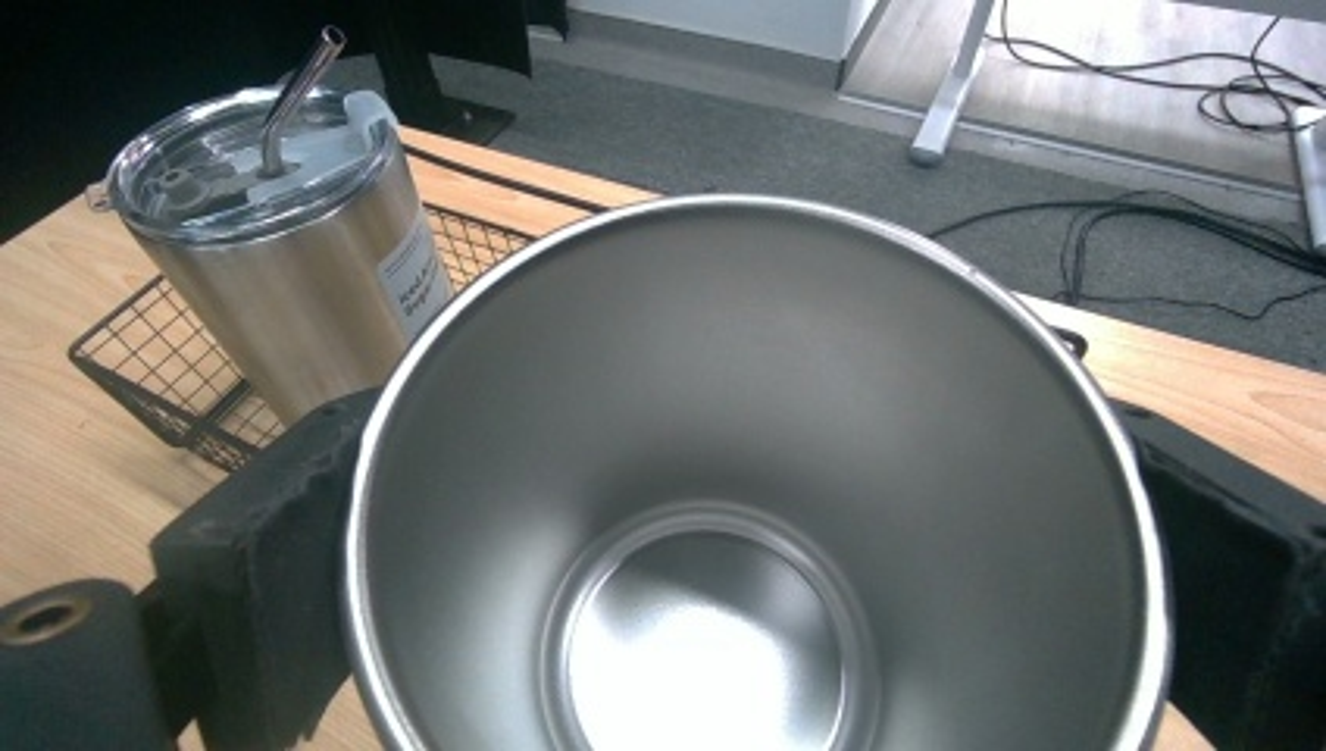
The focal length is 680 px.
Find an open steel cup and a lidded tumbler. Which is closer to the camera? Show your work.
Open steel cup: pixel (758, 502), depth ~ 11.0 cm
Lidded tumbler: pixel (283, 236), depth ~ 20.5 cm
Depths: 11.0 < 20.5
Closer to the camera: open steel cup
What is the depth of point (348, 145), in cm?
22.6
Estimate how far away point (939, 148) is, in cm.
145.3
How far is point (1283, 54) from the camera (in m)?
1.695
